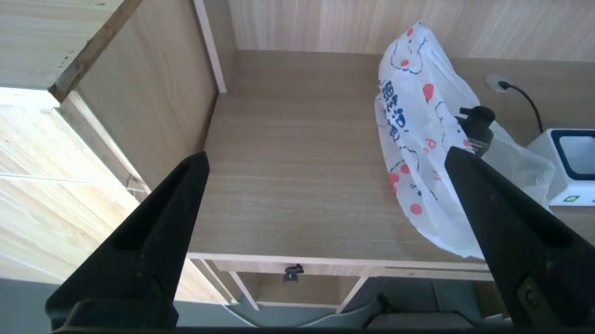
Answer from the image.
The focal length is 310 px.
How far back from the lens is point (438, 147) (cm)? Around 40.5 centimeters.
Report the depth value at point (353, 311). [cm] Around 102.5 centimeters.
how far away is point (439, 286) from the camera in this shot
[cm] Around 107.6 centimeters.
